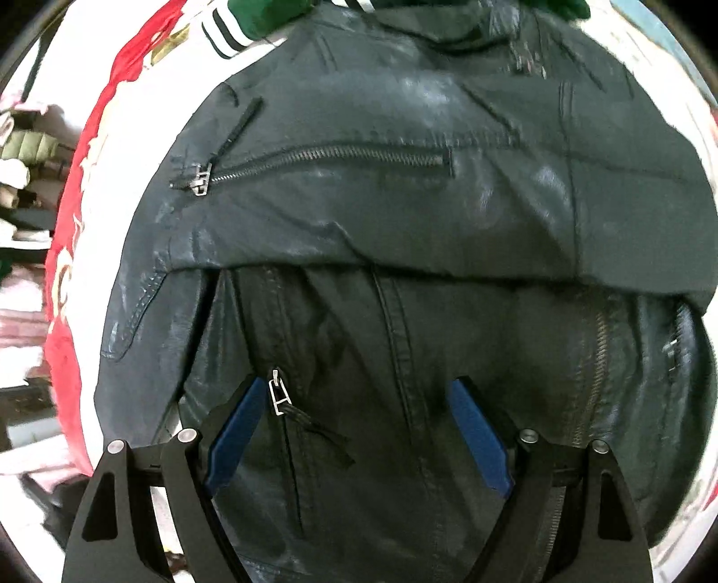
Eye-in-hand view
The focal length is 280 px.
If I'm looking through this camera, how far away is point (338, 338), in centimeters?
13.5 cm.
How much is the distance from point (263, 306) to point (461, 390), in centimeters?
10.8 cm.
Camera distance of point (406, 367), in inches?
4.9 in.
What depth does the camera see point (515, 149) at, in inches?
4.4 in.
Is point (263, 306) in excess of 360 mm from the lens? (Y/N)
N.
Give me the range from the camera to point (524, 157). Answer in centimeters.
10.9 cm.
